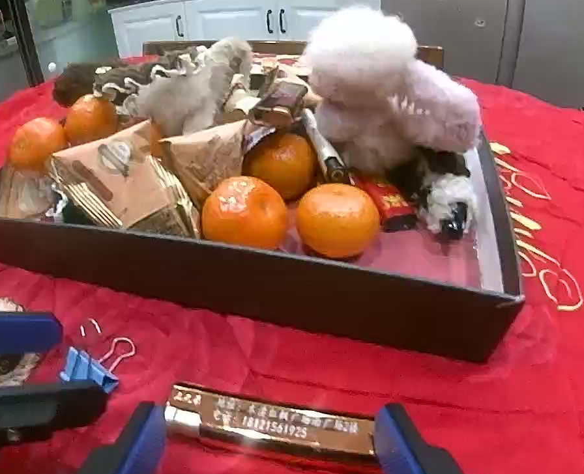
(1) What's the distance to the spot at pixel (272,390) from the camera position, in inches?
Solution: 5.5 in.
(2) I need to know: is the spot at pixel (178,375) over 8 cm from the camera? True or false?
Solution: True.
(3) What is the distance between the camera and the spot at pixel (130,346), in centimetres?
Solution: 15.6 cm.
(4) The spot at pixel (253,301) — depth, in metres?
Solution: 0.158 m.
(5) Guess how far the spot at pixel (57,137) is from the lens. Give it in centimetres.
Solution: 20.9 cm.
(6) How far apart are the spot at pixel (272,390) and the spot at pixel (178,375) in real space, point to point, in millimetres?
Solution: 38 mm.
